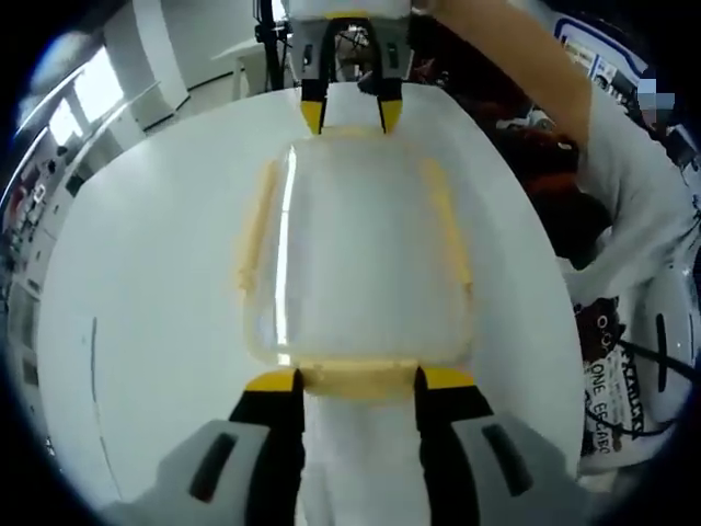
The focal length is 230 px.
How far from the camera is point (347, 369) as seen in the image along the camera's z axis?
0.357ft

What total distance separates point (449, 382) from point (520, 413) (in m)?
0.114

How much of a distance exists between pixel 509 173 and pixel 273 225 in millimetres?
276

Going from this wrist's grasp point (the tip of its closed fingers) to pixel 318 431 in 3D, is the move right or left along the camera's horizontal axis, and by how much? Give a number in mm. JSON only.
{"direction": "left", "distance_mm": 22}

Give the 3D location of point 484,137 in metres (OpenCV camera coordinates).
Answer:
(0.184, -0.179, 0.260)

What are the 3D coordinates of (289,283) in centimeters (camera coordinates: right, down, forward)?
(-4.9, 1.6, 16.5)

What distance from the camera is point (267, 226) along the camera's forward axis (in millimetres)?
189

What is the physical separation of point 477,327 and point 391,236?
97 millimetres

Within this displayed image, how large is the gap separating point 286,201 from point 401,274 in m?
0.121

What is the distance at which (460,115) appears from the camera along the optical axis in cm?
28.7

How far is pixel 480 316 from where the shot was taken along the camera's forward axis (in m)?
0.152

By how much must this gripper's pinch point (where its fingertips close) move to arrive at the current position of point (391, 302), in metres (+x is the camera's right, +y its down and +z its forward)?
(0.027, -0.022, 0.034)

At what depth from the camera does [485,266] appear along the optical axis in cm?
17.0

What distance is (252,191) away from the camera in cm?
21.0

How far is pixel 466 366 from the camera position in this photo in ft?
0.448

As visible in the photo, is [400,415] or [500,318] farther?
[500,318]

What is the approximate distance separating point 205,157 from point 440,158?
30.8 cm

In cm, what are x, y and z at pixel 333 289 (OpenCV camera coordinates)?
(-1.6, 2.0, 16.2)

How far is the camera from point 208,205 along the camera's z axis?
20.5 cm

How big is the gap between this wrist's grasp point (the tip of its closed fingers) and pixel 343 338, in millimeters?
10

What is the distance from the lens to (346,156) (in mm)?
229

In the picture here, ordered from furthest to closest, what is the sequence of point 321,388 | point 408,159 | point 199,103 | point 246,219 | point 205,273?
point 199,103, point 408,159, point 246,219, point 205,273, point 321,388

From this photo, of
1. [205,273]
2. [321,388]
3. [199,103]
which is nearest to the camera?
[321,388]

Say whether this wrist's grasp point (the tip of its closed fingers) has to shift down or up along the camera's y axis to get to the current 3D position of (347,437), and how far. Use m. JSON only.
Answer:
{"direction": "down", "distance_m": 0.063}

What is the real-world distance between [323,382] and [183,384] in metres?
0.128

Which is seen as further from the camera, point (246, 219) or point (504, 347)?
point (246, 219)

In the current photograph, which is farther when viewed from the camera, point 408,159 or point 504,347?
point 408,159
